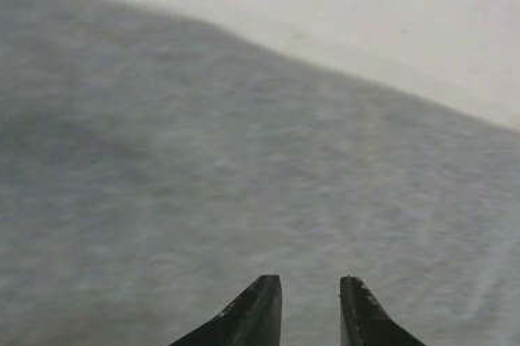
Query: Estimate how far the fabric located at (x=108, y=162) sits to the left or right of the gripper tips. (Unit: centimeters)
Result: It's 7.3 cm to the left.
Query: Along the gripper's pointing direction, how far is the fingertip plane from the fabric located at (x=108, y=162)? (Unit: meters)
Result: Approximately 0.060 m.
